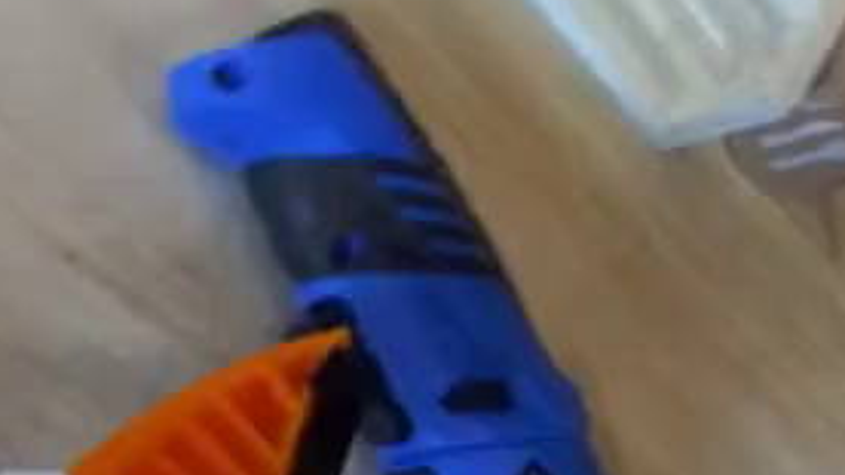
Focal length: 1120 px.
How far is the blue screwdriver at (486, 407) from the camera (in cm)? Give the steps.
Real size ≈ 4.8 cm
Edges: (381, 468), (559, 366)
Apparent size = √((559 - 381)² + (468 - 366)²) = 205 px
Distance = focal length · real size / apparent size = 1120 · 4.8 / 205 = 26.2 cm
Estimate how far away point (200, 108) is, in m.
0.239
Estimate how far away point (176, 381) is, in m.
0.249
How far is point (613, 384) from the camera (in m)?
0.330
